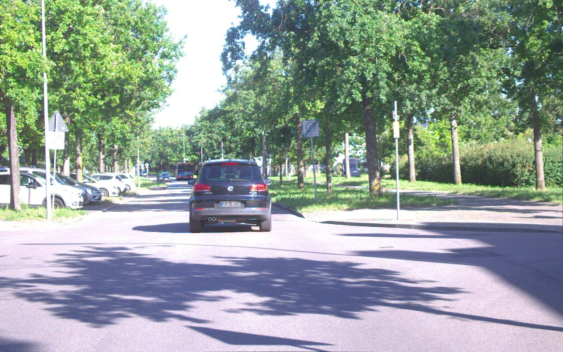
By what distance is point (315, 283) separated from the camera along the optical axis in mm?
12058

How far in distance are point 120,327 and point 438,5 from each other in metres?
27.4

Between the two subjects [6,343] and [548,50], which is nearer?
[6,343]

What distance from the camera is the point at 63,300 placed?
437 inches

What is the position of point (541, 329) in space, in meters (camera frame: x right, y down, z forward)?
(2.30, 1.37, 8.83)

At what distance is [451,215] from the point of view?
2635 centimetres

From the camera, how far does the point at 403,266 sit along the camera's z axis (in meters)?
13.7

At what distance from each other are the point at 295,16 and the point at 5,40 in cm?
964

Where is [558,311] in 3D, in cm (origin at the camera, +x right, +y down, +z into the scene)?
(272, 134, 981)

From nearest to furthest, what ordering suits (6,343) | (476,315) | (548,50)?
(6,343)
(476,315)
(548,50)

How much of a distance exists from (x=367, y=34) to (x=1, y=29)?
11.3 metres

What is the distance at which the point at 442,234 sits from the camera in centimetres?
2056

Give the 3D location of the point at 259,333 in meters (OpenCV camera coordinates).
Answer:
(-0.17, 1.38, 8.67)

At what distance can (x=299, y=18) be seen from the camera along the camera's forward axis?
34908 millimetres

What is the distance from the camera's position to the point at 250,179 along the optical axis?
849 inches

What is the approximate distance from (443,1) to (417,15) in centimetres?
233

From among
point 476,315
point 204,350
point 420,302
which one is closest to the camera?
point 204,350

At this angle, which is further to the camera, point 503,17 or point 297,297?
point 503,17

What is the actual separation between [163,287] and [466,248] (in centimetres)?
637

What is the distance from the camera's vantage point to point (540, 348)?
7.95 meters

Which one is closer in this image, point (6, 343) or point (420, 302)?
point (6, 343)

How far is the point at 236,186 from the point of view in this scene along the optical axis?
69.9 ft

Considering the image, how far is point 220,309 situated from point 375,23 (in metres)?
20.8
